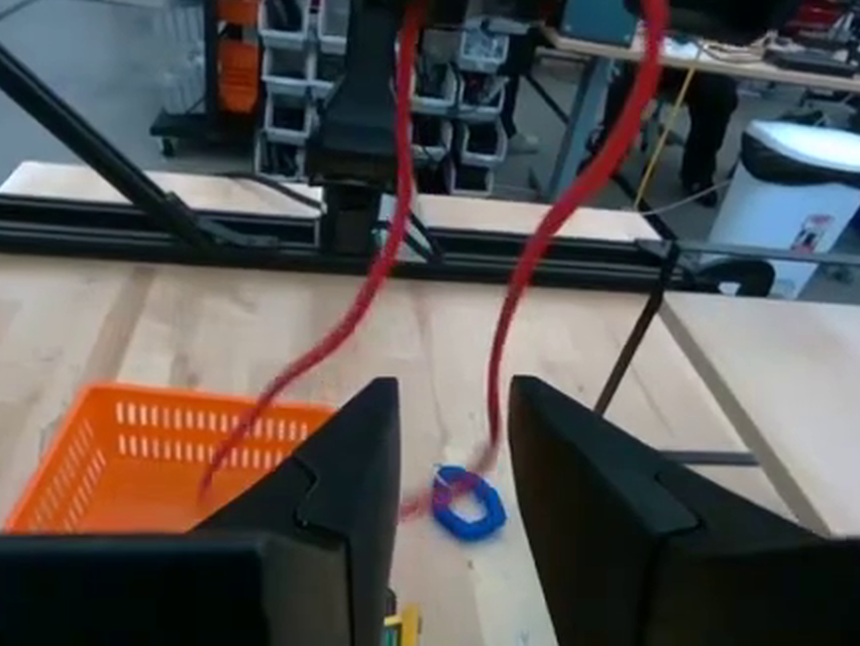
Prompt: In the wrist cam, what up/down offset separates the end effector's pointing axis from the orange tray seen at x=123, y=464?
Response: Down 7.3 inches.

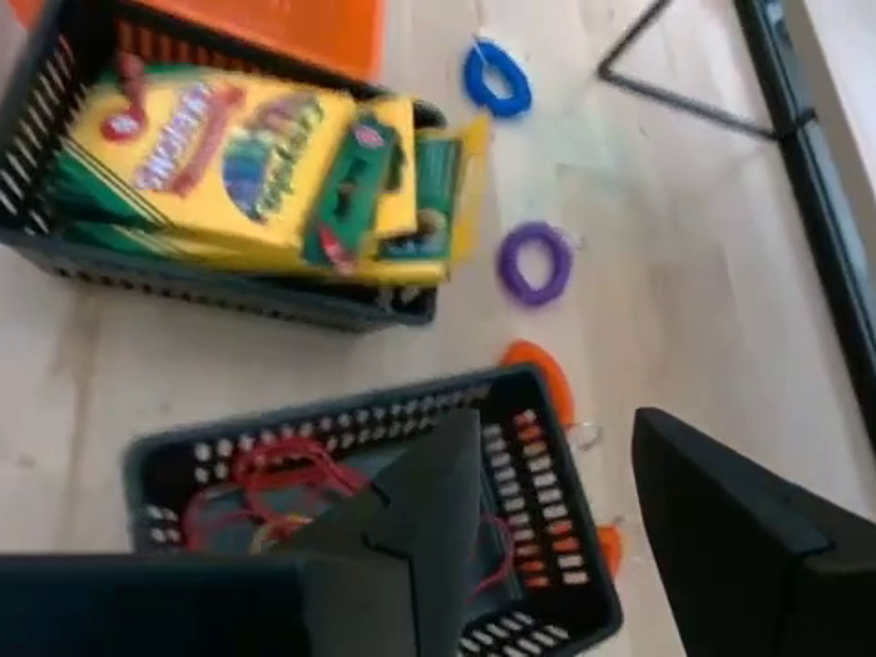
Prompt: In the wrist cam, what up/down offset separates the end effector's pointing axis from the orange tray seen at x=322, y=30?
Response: Up 3.8 inches.

